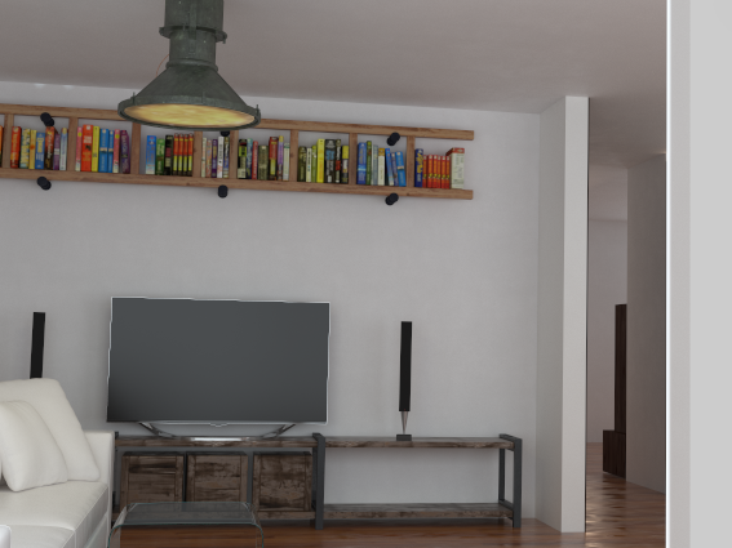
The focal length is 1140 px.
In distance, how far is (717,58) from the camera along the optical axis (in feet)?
6.60

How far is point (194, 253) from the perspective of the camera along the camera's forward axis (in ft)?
22.3

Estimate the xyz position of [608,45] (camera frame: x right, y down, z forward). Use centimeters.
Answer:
(118, -111, 548)

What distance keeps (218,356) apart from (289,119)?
149 centimetres

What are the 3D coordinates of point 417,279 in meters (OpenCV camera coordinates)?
(0.32, 0.03, 6.98)

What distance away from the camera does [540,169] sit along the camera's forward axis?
7.10 m

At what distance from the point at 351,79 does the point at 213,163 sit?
3.18 feet

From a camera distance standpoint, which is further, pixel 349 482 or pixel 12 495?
pixel 349 482

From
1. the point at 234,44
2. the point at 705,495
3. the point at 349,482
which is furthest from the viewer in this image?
the point at 349,482

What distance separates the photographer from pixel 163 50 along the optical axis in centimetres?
589

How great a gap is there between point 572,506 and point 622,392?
3.01 m

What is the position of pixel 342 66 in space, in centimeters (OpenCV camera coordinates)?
(-12, -111, 609)

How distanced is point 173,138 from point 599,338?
24.2 feet

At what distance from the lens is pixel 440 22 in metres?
5.19

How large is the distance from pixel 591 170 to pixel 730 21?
24.4 ft

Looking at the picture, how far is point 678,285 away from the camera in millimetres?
2031

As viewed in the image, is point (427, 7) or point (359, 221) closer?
point (427, 7)

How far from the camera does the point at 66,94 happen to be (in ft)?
22.2

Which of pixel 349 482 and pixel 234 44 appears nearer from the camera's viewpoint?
pixel 234 44

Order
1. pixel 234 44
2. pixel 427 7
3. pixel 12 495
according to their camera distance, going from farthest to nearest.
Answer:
pixel 234 44 → pixel 427 7 → pixel 12 495

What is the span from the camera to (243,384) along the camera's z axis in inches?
260

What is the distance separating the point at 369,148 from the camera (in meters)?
6.81

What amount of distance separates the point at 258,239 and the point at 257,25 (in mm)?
1797
